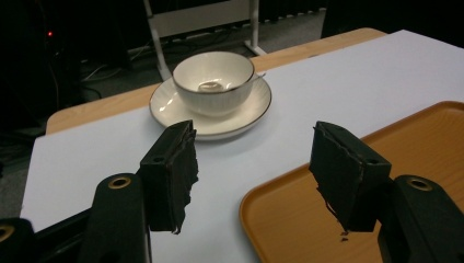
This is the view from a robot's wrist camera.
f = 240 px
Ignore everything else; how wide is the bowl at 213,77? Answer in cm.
10.3
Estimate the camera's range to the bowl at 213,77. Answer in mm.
378
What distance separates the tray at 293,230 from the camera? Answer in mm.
231
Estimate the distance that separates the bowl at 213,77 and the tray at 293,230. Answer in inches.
9.9
